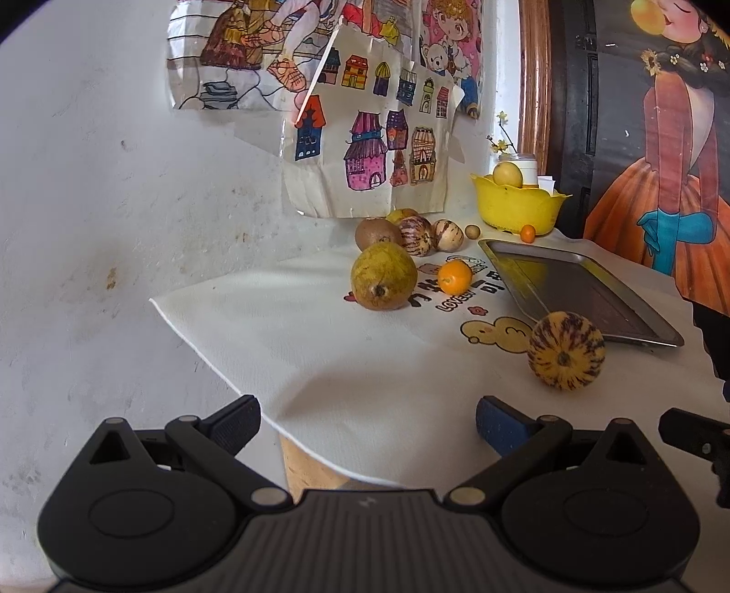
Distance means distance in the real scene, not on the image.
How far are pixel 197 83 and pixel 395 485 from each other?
1.149ft

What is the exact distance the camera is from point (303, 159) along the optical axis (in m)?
0.360

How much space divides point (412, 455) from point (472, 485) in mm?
92

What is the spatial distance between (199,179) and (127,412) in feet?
0.831

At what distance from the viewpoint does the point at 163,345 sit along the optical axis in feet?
0.997

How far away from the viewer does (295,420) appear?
0.545ft

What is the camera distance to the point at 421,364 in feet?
0.716

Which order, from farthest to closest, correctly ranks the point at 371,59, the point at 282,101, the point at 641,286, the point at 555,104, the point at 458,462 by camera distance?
the point at 555,104, the point at 641,286, the point at 371,59, the point at 282,101, the point at 458,462

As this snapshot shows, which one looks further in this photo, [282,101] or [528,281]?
[528,281]

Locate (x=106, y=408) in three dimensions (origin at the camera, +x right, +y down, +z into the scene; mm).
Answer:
(-272, 97, 266)

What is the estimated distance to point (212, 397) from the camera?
0.366m

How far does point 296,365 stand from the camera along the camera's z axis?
210 millimetres

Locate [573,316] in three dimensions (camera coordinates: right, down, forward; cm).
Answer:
(12.7, 0.0, 18.1)

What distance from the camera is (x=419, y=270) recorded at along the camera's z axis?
38.9 centimetres

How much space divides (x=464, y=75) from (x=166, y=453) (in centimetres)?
73.8

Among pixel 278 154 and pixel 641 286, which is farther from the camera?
pixel 641 286

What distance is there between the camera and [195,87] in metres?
0.232

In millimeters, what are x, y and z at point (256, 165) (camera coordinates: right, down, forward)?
(-118, -160, 321)

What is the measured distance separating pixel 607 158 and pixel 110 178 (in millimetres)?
1055

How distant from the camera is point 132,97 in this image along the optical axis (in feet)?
0.633

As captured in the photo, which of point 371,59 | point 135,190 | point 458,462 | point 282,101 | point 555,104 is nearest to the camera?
point 458,462

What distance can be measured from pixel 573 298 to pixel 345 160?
33.0 cm

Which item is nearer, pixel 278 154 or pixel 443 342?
pixel 443 342
